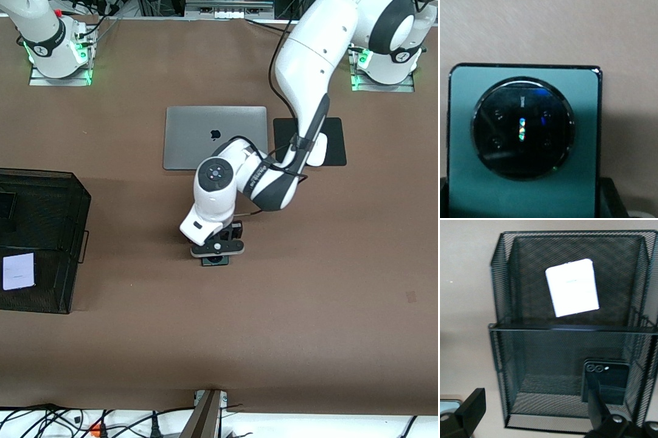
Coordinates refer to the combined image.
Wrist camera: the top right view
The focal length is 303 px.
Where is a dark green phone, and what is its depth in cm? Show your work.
Position in the image: (522, 157)
Edges: (447, 161), (598, 164)
Size in the image = √((598 - 447)² + (164 - 161)²) = 151 px
Actual size ≈ 6.8 cm
Distance = focal length × actual size / size in the image = 303 × 6.8 / 151 = 13.6 cm
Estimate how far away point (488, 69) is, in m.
0.134
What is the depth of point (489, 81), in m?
0.135
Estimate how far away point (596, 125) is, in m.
0.137
